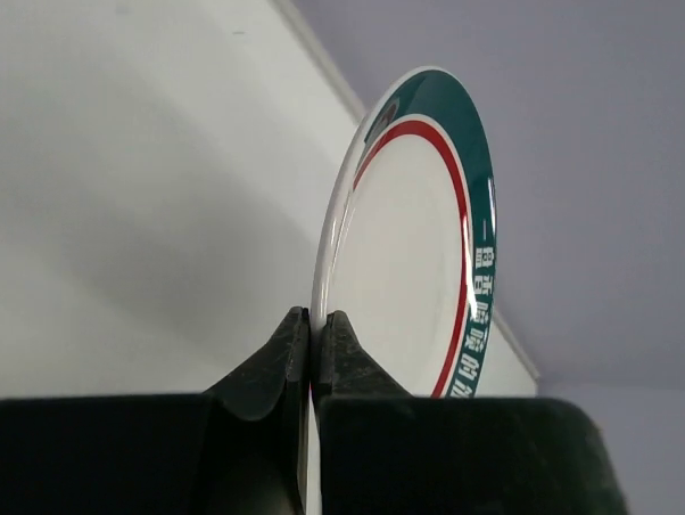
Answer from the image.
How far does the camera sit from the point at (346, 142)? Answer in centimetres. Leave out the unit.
45.1
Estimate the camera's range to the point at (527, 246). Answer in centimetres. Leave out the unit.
61.9
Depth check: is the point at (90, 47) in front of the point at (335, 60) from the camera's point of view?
Yes.
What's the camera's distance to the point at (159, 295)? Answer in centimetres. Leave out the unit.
26.8
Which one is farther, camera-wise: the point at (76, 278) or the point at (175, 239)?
point at (175, 239)
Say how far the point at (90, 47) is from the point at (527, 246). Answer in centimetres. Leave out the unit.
55.3
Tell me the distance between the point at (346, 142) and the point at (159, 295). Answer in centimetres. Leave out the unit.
25.7
